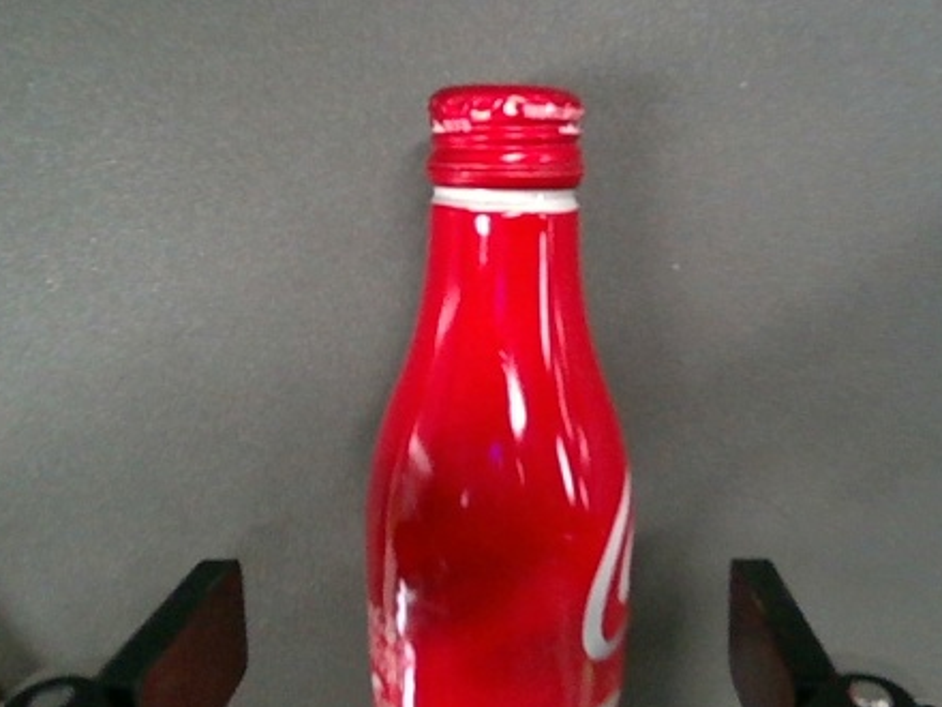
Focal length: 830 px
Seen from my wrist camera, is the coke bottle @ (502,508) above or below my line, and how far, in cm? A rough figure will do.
Up 2 cm
